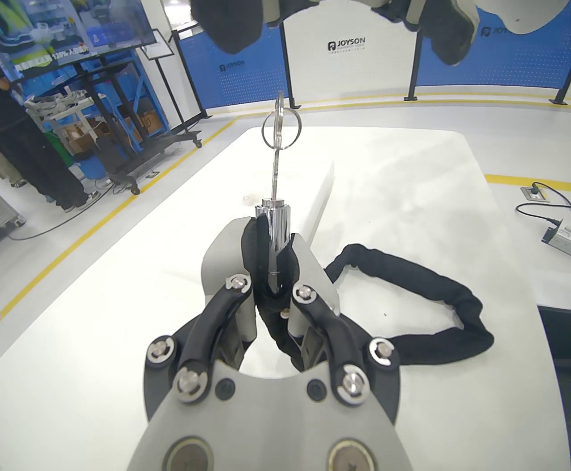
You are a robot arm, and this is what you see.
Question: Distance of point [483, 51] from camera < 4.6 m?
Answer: Yep

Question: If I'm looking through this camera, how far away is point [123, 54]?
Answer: Around 2.226 m

